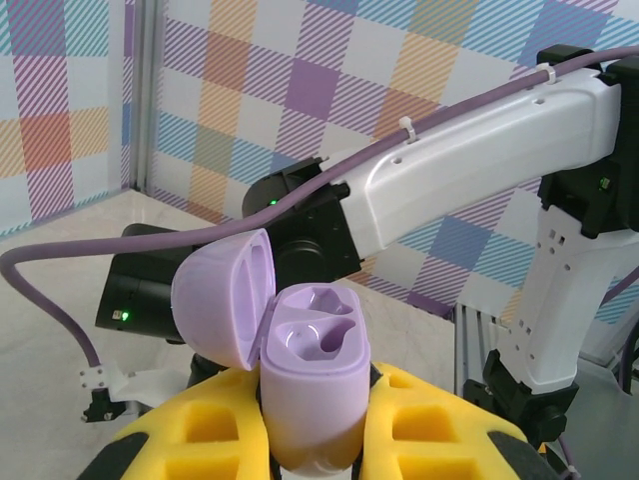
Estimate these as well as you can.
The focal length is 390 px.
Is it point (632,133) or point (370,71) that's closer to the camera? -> point (632,133)
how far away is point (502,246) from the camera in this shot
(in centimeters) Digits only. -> 71.1
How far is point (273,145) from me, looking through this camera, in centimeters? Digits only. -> 77.6
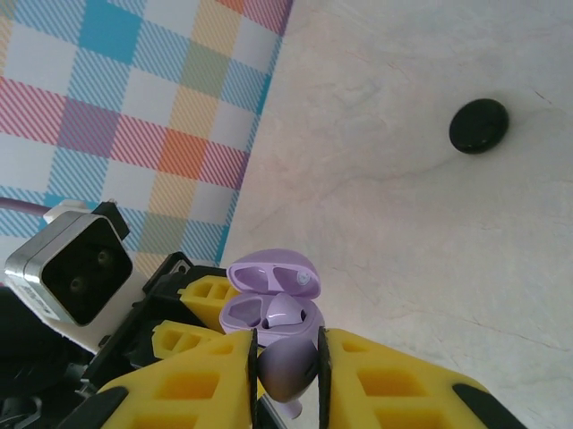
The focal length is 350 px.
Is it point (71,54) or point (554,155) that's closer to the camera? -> point (554,155)
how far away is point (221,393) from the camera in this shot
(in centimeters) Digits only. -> 6.1
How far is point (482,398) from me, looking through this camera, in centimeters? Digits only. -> 5.8
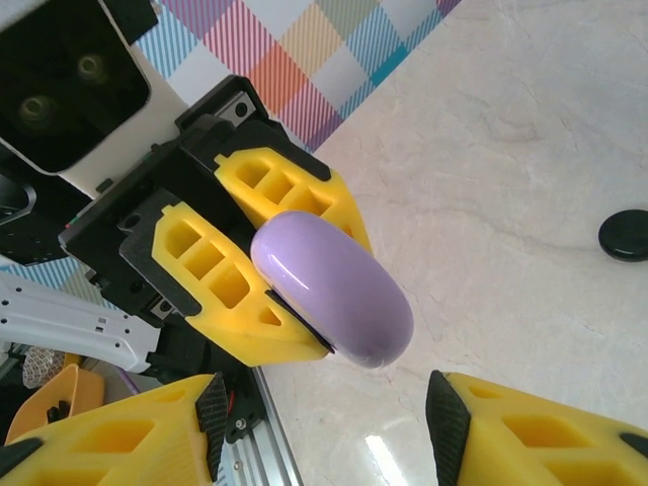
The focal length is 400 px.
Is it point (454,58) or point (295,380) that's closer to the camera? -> point (295,380)
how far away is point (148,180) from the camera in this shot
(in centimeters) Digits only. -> 14.1
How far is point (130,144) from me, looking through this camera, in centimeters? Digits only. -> 14.3
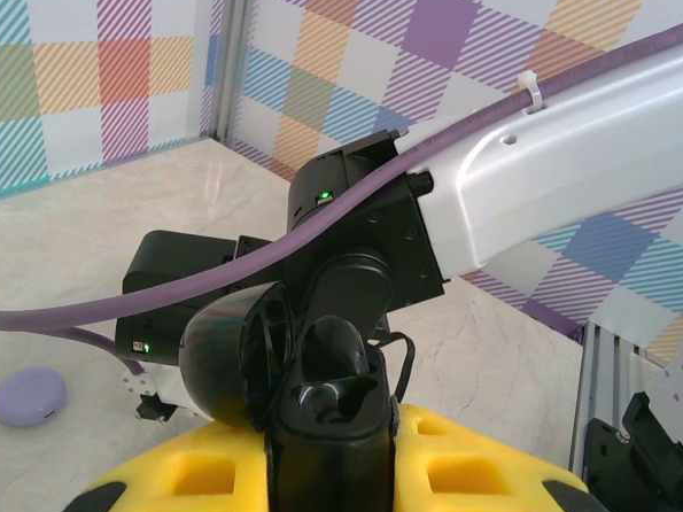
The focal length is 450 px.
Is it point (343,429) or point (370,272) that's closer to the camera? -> point (343,429)
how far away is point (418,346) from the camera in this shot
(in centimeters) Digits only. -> 54.8
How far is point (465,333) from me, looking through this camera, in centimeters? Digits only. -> 59.3
